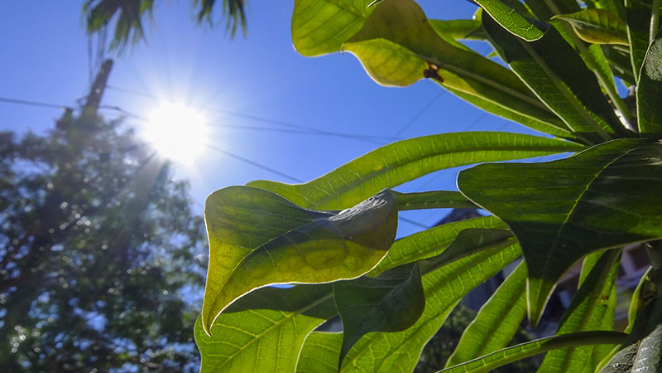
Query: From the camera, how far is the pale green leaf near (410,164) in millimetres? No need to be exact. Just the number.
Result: 441
